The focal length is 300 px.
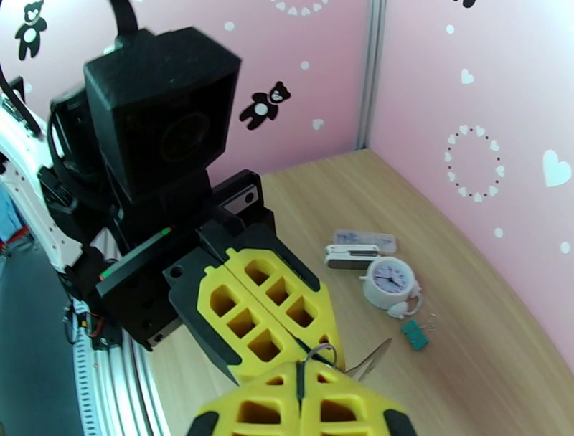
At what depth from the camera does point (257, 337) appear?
10.1 cm

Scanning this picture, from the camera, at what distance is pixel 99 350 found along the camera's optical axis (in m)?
0.403

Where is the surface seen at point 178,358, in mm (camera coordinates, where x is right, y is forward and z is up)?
(-190, 417, -210)

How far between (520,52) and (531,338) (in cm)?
55.5

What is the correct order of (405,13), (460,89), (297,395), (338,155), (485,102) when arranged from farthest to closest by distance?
(338,155), (405,13), (460,89), (485,102), (297,395)

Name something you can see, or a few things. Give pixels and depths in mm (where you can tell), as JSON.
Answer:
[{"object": "teal binder clip", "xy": [413, 335], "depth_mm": 442}, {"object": "wire ring", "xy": [325, 351]}, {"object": "clock", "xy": [387, 281], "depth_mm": 504}]

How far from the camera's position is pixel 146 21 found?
0.452m

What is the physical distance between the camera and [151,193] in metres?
0.084

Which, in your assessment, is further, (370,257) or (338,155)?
(338,155)

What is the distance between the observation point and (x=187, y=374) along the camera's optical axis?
39.9 cm

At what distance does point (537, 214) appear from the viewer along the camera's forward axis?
435 millimetres

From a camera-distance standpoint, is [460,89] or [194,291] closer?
[194,291]

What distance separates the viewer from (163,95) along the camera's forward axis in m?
0.056

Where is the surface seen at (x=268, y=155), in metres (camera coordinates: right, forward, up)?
(-0.080, 0.820, 0.194)

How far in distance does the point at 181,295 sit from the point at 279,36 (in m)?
0.697

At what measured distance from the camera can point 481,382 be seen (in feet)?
1.243

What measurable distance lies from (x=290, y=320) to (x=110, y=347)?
1.569ft

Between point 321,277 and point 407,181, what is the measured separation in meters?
0.395
